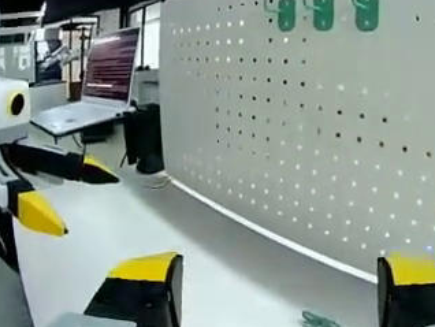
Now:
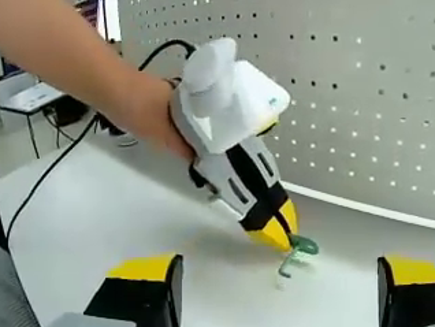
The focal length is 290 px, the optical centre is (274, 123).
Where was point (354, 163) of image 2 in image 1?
[387, 241]
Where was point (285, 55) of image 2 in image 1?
[331, 126]
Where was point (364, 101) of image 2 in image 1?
[405, 183]
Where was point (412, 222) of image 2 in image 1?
out of view
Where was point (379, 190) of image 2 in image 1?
hidden
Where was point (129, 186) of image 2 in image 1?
[153, 232]
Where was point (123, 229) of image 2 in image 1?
hidden
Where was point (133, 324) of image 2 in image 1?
on the gripper
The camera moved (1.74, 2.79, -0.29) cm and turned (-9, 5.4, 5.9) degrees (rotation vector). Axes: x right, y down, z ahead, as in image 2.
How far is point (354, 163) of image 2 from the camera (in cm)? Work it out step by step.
Match in image 1: (387, 241)
Lens distortion: too large to triangulate
Depth by eye: about 32.8 cm
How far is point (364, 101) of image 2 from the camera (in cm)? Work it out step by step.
Match in image 1: (405, 183)
Lens distortion: too large to triangulate
Depth by eye: about 29.7 cm
